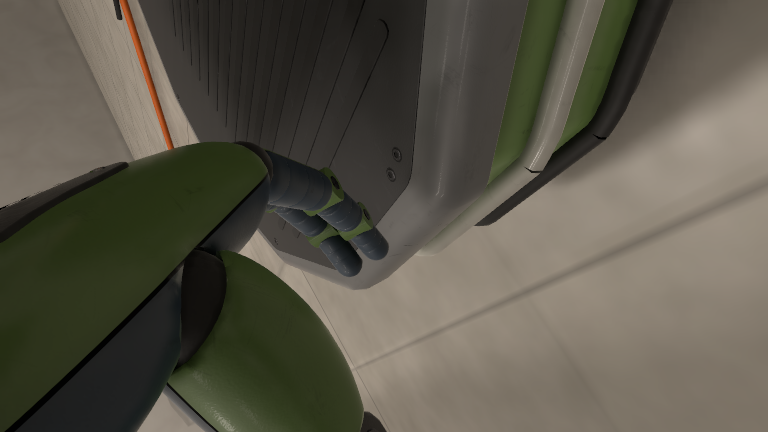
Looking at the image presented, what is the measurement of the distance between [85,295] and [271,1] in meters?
0.275

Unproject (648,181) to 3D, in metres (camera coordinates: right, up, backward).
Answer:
(0.237, 0.031, -0.393)

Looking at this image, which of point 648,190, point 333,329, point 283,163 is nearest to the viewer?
point 283,163

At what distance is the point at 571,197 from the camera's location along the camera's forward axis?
463 millimetres

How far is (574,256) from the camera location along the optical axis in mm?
488

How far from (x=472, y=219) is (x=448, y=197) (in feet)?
0.371

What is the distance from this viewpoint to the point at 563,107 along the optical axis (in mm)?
243

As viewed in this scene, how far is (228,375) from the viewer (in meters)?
0.075

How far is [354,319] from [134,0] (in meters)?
1.647

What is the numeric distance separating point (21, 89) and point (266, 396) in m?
5.872

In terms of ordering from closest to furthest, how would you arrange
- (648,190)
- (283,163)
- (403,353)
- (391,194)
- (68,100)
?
(283,163)
(391,194)
(648,190)
(403,353)
(68,100)

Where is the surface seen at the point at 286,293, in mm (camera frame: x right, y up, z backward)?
(-19, -15, -86)

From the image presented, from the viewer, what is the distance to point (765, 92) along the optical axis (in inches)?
12.03

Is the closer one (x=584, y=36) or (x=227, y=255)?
(x=227, y=255)

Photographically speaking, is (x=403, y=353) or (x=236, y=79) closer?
(x=236, y=79)

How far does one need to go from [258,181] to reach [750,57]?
362 millimetres

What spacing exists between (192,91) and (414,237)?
0.400 meters

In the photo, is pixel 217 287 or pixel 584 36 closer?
pixel 217 287

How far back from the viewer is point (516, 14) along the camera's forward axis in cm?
18.0

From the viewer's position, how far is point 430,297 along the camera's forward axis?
771 millimetres

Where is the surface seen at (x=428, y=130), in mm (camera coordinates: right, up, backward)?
(21, 41, -208)

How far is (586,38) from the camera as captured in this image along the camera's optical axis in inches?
8.65

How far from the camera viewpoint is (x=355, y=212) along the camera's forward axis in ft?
0.652
